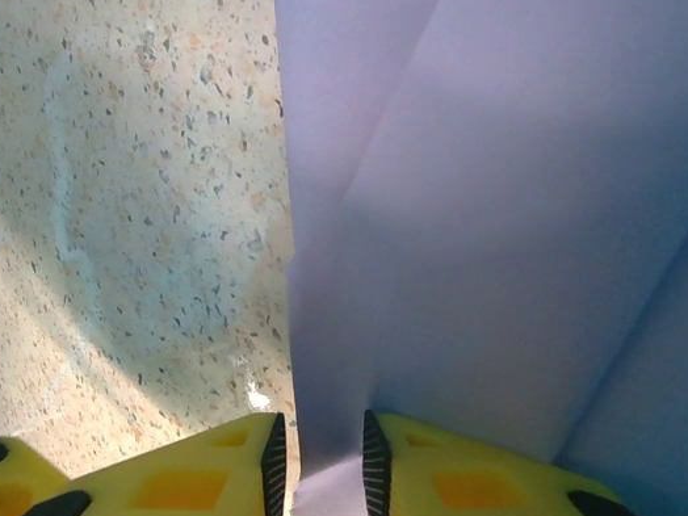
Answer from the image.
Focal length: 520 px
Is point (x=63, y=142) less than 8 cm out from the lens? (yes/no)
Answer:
No
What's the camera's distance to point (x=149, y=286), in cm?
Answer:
Approximately 14 cm.
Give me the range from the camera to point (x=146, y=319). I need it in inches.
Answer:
Approximately 6 in.
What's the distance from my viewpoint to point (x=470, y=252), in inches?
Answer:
Approximately 3 in.
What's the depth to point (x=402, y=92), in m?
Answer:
I'd estimate 0.07 m.
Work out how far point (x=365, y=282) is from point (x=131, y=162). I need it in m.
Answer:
Roughly 0.07 m in a straight line.
